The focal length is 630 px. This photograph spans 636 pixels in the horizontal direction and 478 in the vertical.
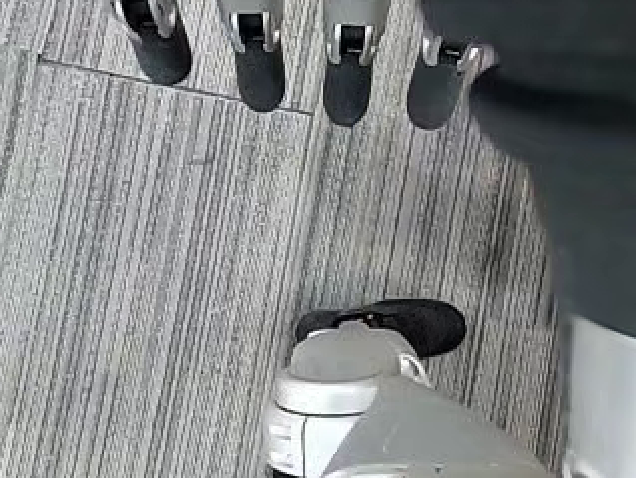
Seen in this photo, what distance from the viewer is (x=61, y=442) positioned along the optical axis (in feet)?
2.091

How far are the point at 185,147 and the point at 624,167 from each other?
64.5 cm

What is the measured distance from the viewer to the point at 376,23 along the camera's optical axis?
15.6 cm

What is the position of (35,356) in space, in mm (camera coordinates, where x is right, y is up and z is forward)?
(-296, -123, 642)

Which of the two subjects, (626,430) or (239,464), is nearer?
(626,430)

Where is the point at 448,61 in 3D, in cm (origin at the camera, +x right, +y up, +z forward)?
(3.1, 4.2, 15.2)

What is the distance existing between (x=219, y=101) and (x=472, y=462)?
54.2 centimetres

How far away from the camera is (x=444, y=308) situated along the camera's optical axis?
2.213 ft

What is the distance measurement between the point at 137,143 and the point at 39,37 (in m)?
0.155

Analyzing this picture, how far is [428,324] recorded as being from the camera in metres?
0.660

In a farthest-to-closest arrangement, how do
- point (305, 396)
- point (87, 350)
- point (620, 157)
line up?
point (87, 350) → point (305, 396) → point (620, 157)

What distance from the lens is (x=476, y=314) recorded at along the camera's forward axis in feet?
2.261

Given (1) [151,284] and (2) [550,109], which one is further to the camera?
(1) [151,284]

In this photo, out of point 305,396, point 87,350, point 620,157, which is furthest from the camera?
point 87,350

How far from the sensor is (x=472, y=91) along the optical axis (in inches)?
3.02

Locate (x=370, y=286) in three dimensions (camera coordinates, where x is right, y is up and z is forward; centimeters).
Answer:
(5.7, -5.2, 68.2)

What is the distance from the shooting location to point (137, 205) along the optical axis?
668mm

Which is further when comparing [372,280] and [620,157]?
[372,280]

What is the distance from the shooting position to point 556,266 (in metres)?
0.081

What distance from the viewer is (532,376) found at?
690 mm

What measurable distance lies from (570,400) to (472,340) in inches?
24.36

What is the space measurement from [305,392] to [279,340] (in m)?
0.252

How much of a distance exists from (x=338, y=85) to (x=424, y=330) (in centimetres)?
50.9
